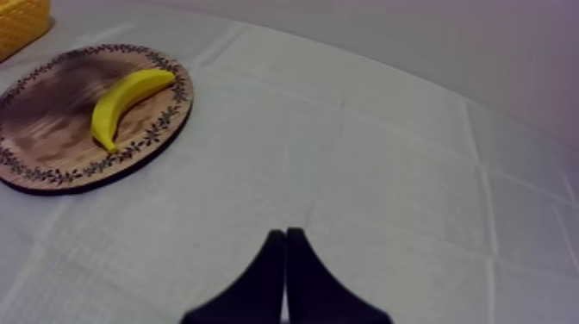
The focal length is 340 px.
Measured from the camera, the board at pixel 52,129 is 318 mm away.
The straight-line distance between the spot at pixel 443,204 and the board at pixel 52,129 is 479 mm.
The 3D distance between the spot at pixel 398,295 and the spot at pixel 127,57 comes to 476 mm.
